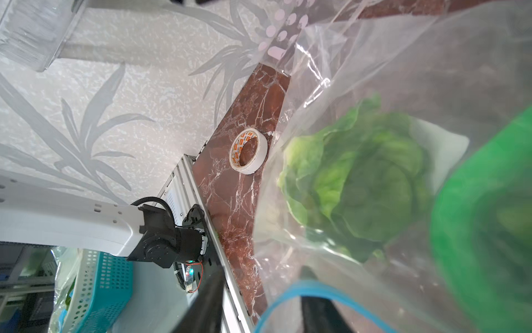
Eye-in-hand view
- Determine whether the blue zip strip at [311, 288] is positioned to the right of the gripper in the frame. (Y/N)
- Y.
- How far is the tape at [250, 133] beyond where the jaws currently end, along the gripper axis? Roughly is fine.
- Around 14 inches to go.
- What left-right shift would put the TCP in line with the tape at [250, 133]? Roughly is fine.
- About 1 inch left, I think.
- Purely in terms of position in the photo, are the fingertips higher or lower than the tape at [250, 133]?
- The fingertips are lower in the photo.
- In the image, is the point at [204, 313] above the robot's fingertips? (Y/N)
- N.
